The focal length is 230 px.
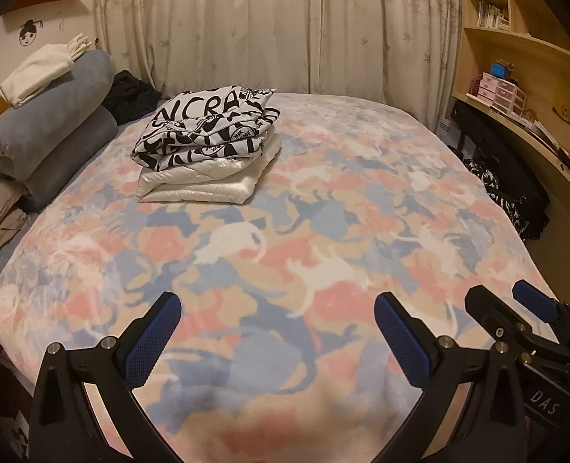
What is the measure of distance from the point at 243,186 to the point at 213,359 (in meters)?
0.365

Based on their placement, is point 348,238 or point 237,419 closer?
point 237,419

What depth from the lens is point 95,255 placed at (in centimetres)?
37.6

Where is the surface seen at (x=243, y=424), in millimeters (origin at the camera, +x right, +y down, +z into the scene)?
(-50, 239, 207)

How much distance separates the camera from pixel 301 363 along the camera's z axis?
277mm

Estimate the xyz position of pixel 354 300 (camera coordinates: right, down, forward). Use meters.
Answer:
(0.113, 0.112, 0.350)

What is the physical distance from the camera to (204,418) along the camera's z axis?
206 mm

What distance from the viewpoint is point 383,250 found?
430 millimetres

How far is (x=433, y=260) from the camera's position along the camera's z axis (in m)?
0.419

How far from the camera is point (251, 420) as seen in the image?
0.698 ft

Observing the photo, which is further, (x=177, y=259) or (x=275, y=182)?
(x=275, y=182)

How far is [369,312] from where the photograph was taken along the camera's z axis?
334mm

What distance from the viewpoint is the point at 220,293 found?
34.9 cm

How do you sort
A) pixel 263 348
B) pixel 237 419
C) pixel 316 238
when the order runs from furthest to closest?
pixel 316 238 → pixel 263 348 → pixel 237 419

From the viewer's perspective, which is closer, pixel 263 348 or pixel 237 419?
pixel 237 419

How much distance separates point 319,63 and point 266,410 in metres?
1.851

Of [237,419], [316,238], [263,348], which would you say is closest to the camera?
[237,419]

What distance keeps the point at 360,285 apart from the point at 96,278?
0.500 meters

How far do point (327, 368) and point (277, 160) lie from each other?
23.02 inches

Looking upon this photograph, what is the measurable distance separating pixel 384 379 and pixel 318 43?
6.034 ft

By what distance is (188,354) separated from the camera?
0.271 meters

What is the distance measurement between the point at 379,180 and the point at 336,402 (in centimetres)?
59.5

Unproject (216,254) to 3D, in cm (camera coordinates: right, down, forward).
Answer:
(-12.5, 4.2, 40.7)
